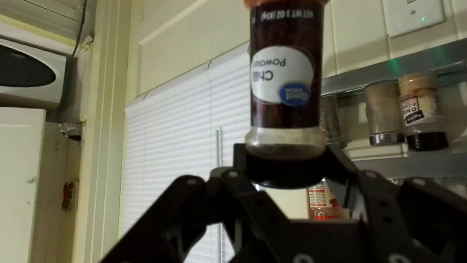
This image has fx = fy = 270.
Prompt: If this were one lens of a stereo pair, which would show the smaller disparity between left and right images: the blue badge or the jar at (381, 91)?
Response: the jar

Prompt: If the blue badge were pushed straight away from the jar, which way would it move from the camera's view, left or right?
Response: left

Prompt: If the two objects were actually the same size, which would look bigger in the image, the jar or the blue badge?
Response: the blue badge

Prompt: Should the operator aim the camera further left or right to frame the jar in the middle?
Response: right

